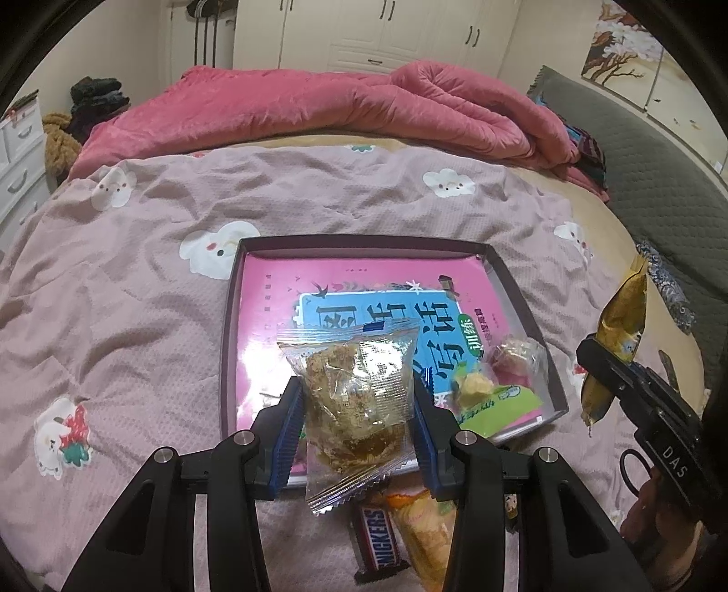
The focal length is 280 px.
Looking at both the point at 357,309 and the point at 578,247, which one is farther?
the point at 578,247

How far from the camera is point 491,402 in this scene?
0.19 metres

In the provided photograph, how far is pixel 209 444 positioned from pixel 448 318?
0.25 meters

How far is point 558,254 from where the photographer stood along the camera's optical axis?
36.2 centimetres

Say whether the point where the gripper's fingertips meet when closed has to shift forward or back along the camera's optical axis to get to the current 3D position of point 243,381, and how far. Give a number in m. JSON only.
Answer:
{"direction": "forward", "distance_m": 0.078}

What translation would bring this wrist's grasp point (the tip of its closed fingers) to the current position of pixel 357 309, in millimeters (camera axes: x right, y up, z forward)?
(-1, 37, 140)

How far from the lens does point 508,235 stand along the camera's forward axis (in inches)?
14.39

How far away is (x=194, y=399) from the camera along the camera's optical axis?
19.0 centimetres

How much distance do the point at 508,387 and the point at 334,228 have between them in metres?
0.25

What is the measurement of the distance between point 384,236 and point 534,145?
3.067ft

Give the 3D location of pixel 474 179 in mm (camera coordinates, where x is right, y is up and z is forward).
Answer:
(211, 242, 441)

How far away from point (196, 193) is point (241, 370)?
0.823 feet

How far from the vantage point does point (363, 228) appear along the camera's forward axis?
0.32m

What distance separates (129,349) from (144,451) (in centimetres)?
10.1

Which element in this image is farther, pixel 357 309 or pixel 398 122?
pixel 398 122

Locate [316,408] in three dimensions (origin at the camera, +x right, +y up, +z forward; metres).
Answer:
(-0.016, -0.036, 0.099)

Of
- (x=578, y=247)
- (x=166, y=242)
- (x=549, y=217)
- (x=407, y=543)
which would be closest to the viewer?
(x=407, y=543)

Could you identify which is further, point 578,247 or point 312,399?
point 578,247

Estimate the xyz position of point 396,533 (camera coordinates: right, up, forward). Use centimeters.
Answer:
(2.8, -16.0, 15.6)

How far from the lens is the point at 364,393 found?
3.89 inches

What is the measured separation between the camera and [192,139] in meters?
0.41

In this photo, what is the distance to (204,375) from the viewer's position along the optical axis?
0.20m

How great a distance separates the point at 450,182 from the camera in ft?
1.42

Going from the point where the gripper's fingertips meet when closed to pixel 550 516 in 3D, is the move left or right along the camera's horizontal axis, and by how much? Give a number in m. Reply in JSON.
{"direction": "right", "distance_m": 0.046}

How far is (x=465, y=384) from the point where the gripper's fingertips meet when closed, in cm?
12.2

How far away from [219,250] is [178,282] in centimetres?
6.3

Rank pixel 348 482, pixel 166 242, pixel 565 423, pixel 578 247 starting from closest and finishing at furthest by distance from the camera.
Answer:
pixel 348 482
pixel 565 423
pixel 166 242
pixel 578 247
